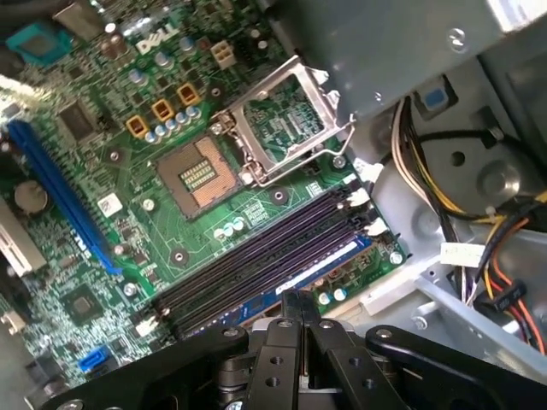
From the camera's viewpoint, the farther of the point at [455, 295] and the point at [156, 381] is the point at [455, 295].
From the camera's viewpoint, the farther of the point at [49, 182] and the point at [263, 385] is the point at [49, 182].
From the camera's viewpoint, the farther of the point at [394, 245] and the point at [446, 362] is the point at [394, 245].
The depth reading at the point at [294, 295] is 0.16 meters.
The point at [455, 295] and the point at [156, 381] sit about 0.20 meters from each other.
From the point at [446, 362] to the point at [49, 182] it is 0.22 meters.
